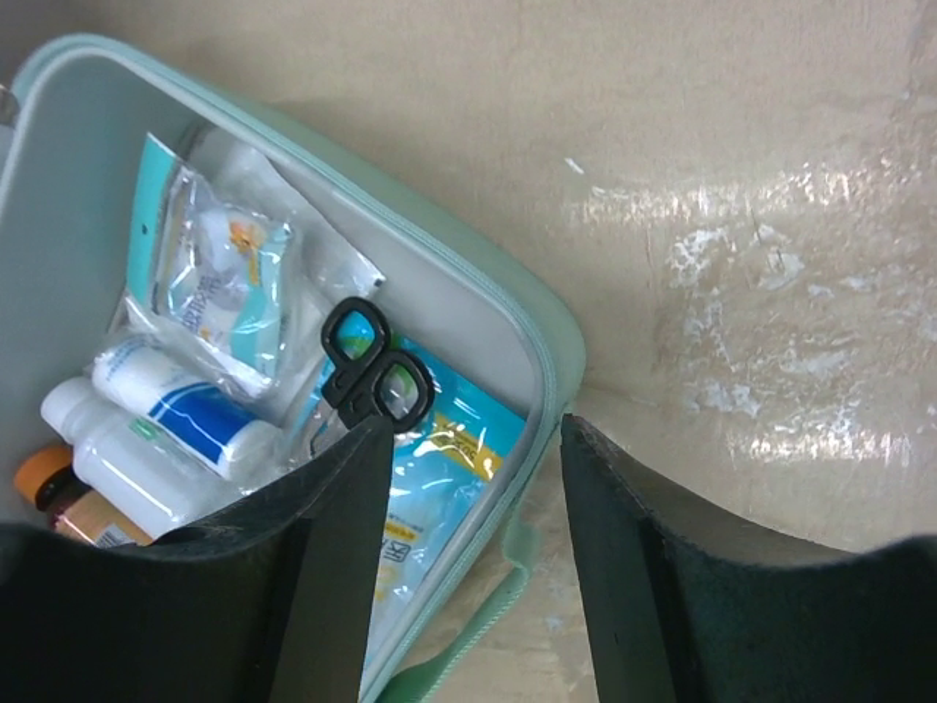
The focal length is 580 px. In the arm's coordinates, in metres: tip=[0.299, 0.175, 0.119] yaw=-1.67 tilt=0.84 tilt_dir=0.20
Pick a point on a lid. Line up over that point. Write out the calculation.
Lid: at (44, 467)
Where the gripper would land: (554, 383)
Gap right in the image ≈ -0.248 m
Gap up in the image ≈ -0.046 m
Image right, in the arm's axes = (cos(yaw), sin(yaw)) = (cos(-1.67), sin(-1.67)) = (-0.099, -0.995)
Image up, in the arm's axes = (-sin(yaw), cos(yaw)) = (0.995, -0.099)
Move = gap right × image right + gap up × image up = -0.248 × (-0.099, -0.995) + (-0.046) × (0.995, -0.099) = (-0.021, 0.251) m
Goal = tip + move = (0.299, 0.175) + (-0.021, 0.251) = (0.278, 0.426) m
Distance to move = √((-0.021)² + 0.251²) = 0.252 m
Lined up to begin with (within 0.02 m)? 0.252 ≥ 0.02, so no
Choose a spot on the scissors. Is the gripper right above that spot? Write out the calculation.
Scissors: at (356, 388)
Where the gripper would land: (554, 383)
Gap right in the image ≈ -0.078 m
Gap up in the image ≈ -0.002 m
Image right, in the arm's axes = (cos(yaw), sin(yaw)) = (cos(-1.67), sin(-1.67)) = (-0.099, -0.995)
Image up, in the arm's axes = (-sin(yaw), cos(yaw)) = (0.995, -0.099)
Move = gap right × image right + gap up × image up = -0.078 × (-0.099, -0.995) + (-0.002) × (0.995, -0.099) = (0.006, 0.078) m
Goal = tip + move = (0.299, 0.175) + (0.006, 0.078) = (0.305, 0.253) m
Distance to move = √(0.006² + 0.078²) = 0.078 m
Lined up (within 0.02 m)? 0.078 ≥ 0.02, so no
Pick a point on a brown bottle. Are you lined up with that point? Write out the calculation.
Brown bottle: at (79, 513)
Where the gripper would land: (554, 383)
Gap right in the image ≈ -0.226 m
Gap up in the image ≈ -0.067 m
Image right, in the arm's axes = (cos(yaw), sin(yaw)) = (cos(-1.67), sin(-1.67)) = (-0.099, -0.995)
Image up, in the arm's axes = (-sin(yaw), cos(yaw)) = (0.995, -0.099)
Move = gap right × image right + gap up × image up = -0.226 × (-0.099, -0.995) + (-0.067) × (0.995, -0.099) = (-0.044, 0.232) m
Goal = tip + move = (0.299, 0.175) + (-0.044, 0.232) = (0.255, 0.407) m
Distance to move = √((-0.044)² + 0.232²) = 0.236 m
Lined up (within 0.02 m)? 0.236 ≥ 0.02, so no
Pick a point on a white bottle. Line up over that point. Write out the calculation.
White bottle: at (128, 460)
Where the gripper would land: (554, 383)
Gap right in the image ≈ -0.187 m
Gap up in the image ≈ -0.037 m
Image right, in the arm's axes = (cos(yaw), sin(yaw)) = (cos(-1.67), sin(-1.67)) = (-0.099, -0.995)
Image up, in the arm's axes = (-sin(yaw), cos(yaw)) = (0.995, -0.099)
Move = gap right × image right + gap up × image up = -0.187 × (-0.099, -0.995) + (-0.037) × (0.995, -0.099) = (-0.018, 0.190) m
Goal = tip + move = (0.299, 0.175) + (-0.018, 0.190) = (0.281, 0.365) m
Distance to move = √((-0.018)² + 0.190²) = 0.191 m
Lined up to begin with (within 0.02 m)? 0.191 ≥ 0.02, so no
